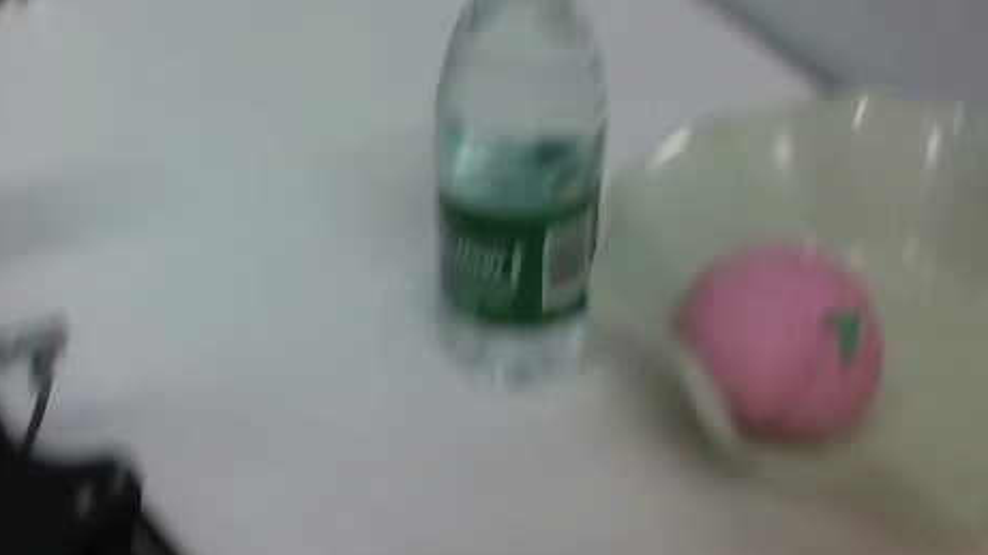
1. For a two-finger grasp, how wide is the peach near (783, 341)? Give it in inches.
approx. 2.4in
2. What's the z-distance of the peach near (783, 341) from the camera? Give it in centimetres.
approx. 43.3cm
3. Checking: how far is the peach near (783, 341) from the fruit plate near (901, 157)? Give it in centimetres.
approx. 13.8cm
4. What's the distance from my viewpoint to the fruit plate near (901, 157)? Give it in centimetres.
approx. 52.8cm
